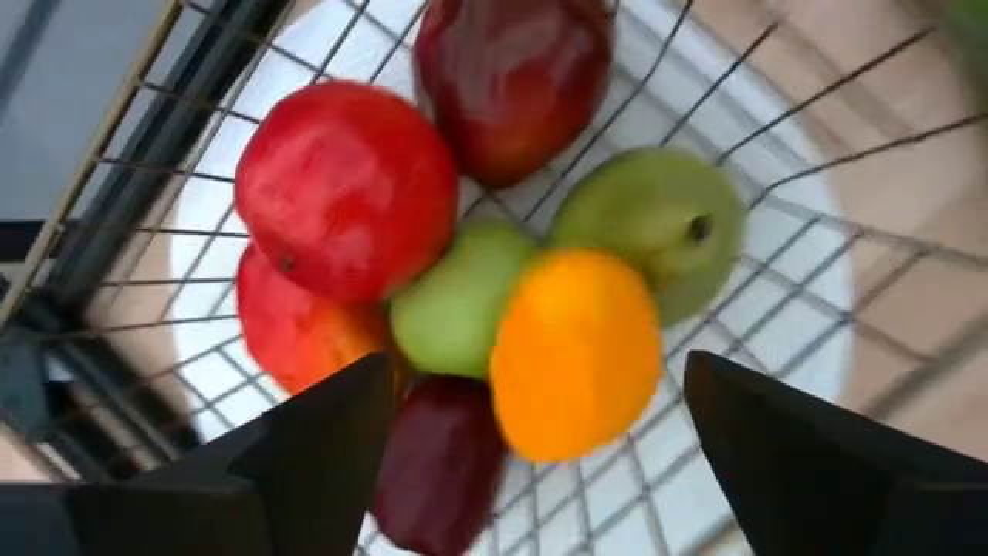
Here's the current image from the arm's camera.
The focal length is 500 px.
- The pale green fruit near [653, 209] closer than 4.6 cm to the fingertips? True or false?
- False.
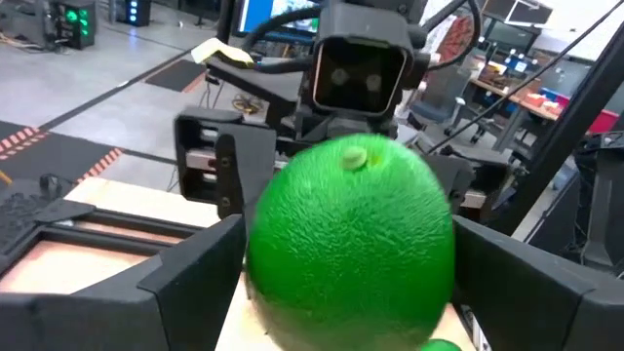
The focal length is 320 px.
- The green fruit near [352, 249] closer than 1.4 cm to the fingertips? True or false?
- False.
